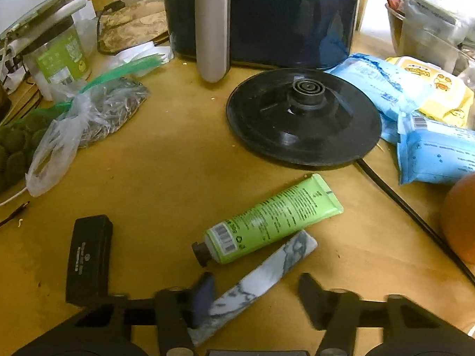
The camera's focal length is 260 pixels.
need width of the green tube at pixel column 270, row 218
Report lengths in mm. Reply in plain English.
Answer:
To grasp the green tube at pixel column 270, row 218, the gripper must open about 28 mm.
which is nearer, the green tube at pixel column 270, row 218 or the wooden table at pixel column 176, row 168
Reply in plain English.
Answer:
Comparing the green tube at pixel column 270, row 218 and the wooden table, the smaller distance from the camera belongs to the green tube.
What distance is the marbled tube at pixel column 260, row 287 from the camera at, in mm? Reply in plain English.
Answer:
From where the picture was taken, the marbled tube at pixel column 260, row 287 is about 165 mm away.
